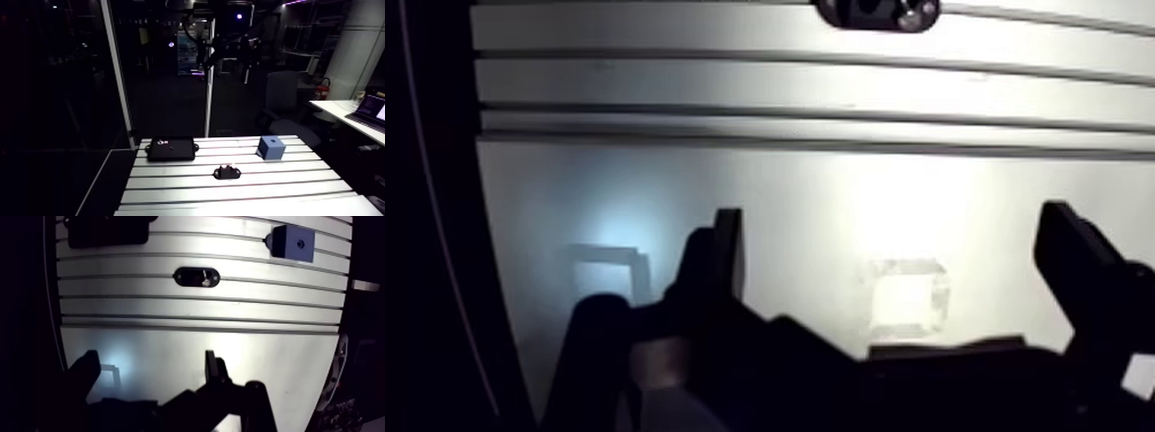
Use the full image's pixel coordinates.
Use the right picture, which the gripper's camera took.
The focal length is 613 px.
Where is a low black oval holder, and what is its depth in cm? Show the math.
Pixel: (878, 2)
Edges: (810, 0), (941, 7)
Apparent span = √((941 - 810)² + (7 - 0)²) = 131 px
Actual span ≈ 10.9 cm
Depth = focal length × actual span / apparent span = 613 × 10.9 / 131 = 51.0 cm
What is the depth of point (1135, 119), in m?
0.540
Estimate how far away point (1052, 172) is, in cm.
54.4
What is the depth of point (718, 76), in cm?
51.9
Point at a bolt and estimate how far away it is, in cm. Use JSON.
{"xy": [924, 7], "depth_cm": 48.9}
